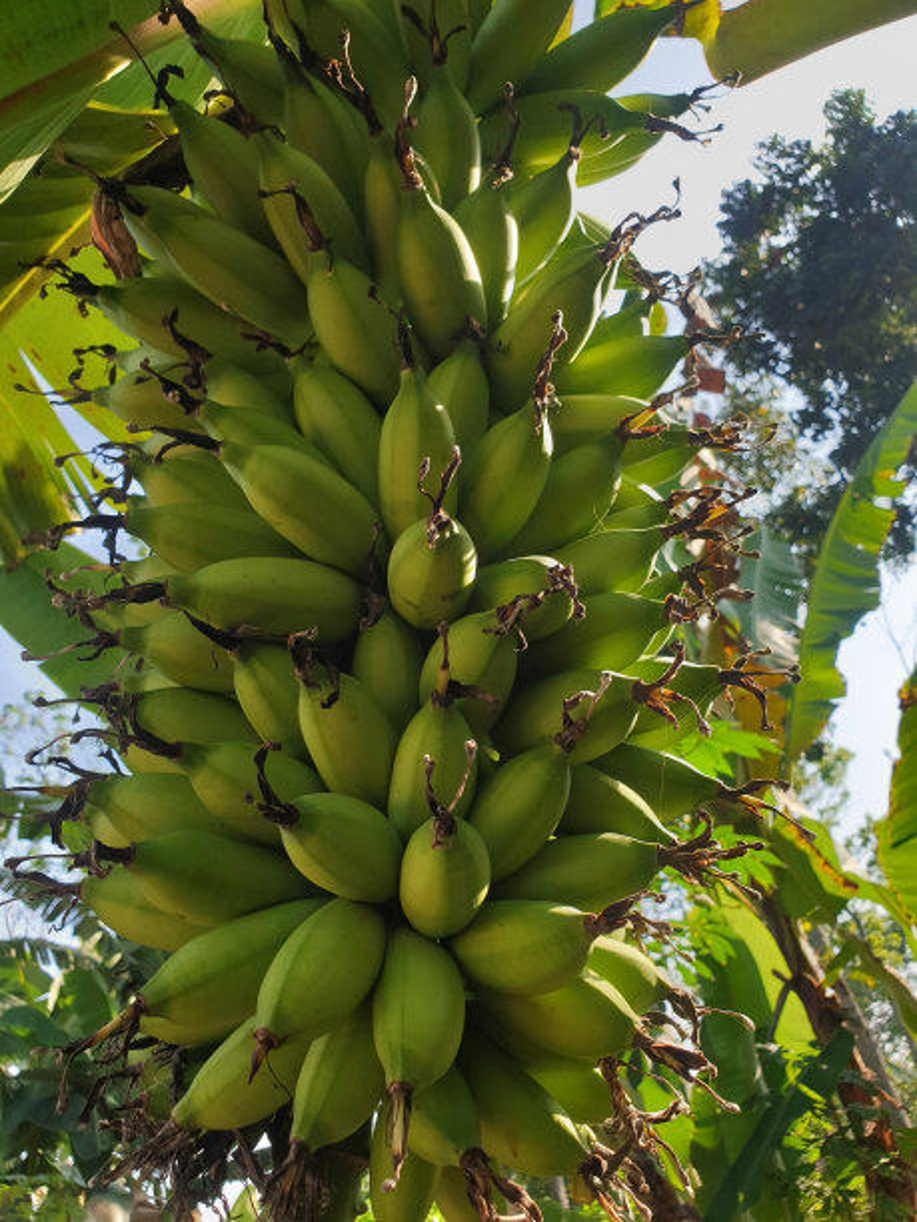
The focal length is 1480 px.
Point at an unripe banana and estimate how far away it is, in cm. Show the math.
Pixel: (414, 1023)
Endpoints: (396, 1179), (422, 937)
Apparent span = √((422 - 396)² + (1179 - 937)²) = 243 px
True span ≈ 10.5 cm
Distance from the camera = focal length × true span / apparent span = 1480 × 10.5 / 243 = 64.0 cm
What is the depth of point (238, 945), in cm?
67.2
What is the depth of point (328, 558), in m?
0.776
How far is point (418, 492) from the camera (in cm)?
76.3
